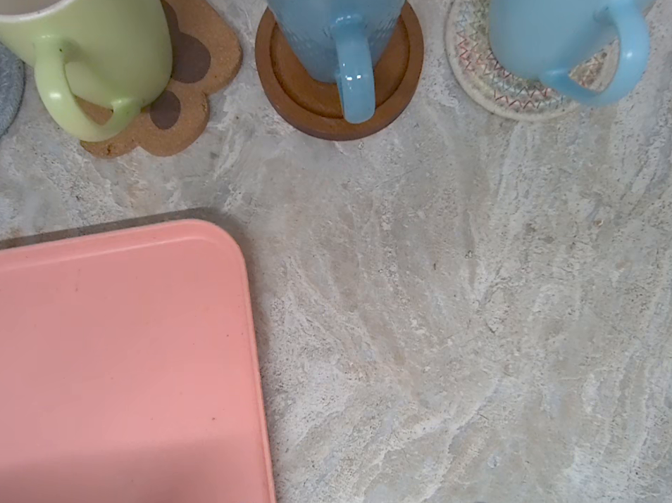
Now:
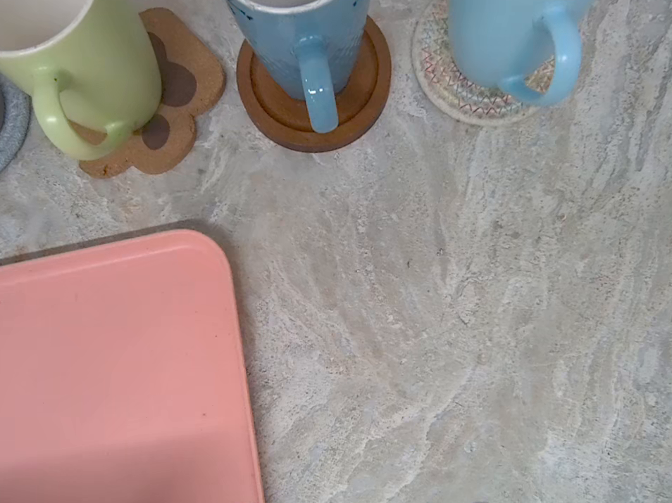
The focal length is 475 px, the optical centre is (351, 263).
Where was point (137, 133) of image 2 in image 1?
[145, 110]
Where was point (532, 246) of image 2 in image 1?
[565, 252]
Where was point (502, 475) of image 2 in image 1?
[526, 492]
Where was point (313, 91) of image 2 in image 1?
[349, 77]
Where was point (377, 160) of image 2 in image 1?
[405, 152]
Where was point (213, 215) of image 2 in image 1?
[226, 204]
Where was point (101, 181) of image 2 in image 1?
[104, 161]
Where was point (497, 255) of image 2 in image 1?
[529, 260]
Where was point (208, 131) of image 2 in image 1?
[222, 112]
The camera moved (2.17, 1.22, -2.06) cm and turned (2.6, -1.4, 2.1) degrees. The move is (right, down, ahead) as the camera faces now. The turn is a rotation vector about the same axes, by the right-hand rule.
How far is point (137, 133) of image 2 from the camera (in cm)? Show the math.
In image 1: (145, 110)
Lens distortion: small, but non-square pixels can throw off triangulation
Depth ≈ 33.4 cm
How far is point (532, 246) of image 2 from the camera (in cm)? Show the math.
In image 1: (565, 252)
Lens distortion: small
With the camera's turn undone = (565, 252) rotated by (-2.6, 1.4, -2.1) degrees = (579, 265)
Parallax in x = 579 - 532 = 47 px
Pixels from centre = 579 - 351 = 228 px
Depth = (focal length · move right - pixels from centre · move ahead) / parallax = (475 · 2.17 - 228 · (-2.06)) / 47 = (1030.75 - (-469.68)) / 47 = 1500.43 / 47 = 31.9 cm
